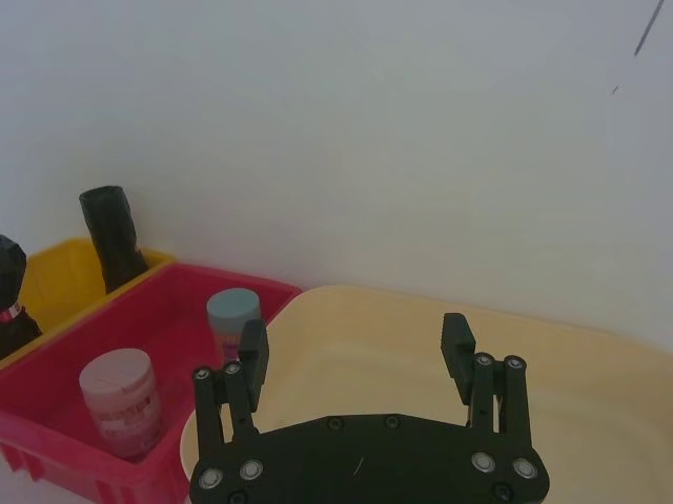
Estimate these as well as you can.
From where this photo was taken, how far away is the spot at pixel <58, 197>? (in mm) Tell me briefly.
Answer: From the lens, the spot at pixel <58, 197> is about 553 millimeters away.
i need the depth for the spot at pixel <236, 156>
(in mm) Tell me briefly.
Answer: Measured from the camera, the spot at pixel <236, 156> is 438 millimeters away.
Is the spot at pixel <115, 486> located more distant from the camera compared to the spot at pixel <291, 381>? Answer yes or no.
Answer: No.
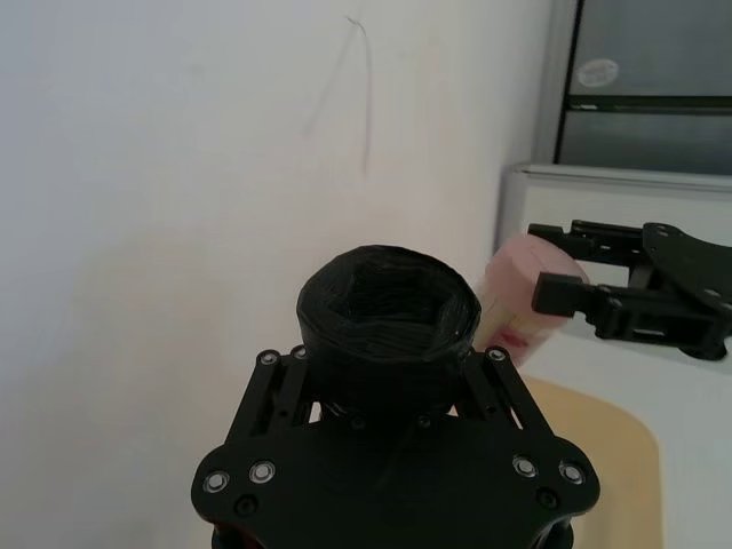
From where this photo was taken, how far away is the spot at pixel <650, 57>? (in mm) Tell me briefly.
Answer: From the lens, the spot at pixel <650, 57> is about 733 millimeters away.
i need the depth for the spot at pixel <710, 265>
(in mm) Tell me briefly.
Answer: Measured from the camera, the spot at pixel <710, 265> is 205 millimeters away.
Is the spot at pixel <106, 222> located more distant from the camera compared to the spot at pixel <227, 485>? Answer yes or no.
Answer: Yes.
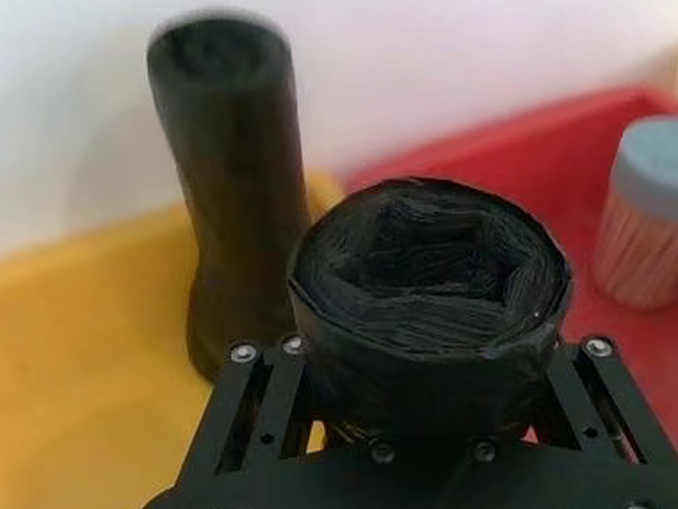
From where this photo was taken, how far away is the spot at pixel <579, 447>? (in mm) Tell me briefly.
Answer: From the lens, the spot at pixel <579, 447> is about 127 millimeters away.
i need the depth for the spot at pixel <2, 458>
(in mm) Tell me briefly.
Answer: Measured from the camera, the spot at pixel <2, 458> is 303 millimeters away.
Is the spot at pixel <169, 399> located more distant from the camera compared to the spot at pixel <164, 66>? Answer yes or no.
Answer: Yes.
